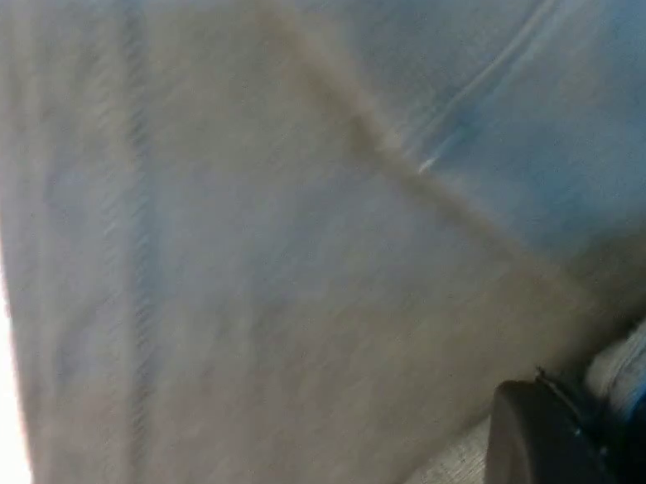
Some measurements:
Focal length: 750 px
Between the point at 341,43 and the point at 24,282, how far is it, in m?
Approximately 0.082 m

Between the point at 464,189 and the point at 589,312, how far is it, in m?
Approximately 0.032 m

Between the point at 196,349 and the point at 634,382, how far is it, in m?
Approximately 0.083 m

Need to know if the point at 196,349 is further from the camera than the point at 634,382. Write 1 for yes and 0 for no.
1

